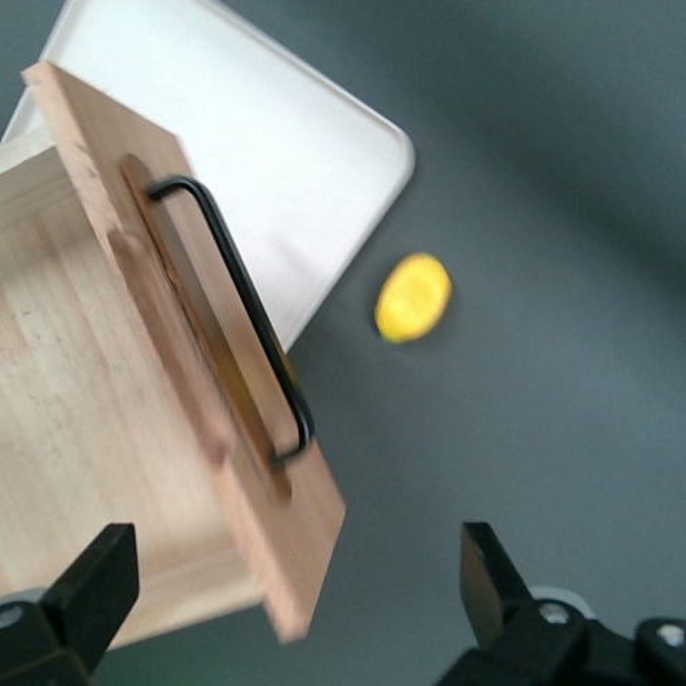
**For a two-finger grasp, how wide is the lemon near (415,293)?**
That'd be about 5.9 centimetres.

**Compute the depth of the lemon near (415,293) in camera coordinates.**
The depth is 50.2 centimetres.

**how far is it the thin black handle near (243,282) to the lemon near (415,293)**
Somewhere around 27.7 centimetres.

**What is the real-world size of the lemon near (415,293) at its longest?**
It's 8.7 centimetres long.

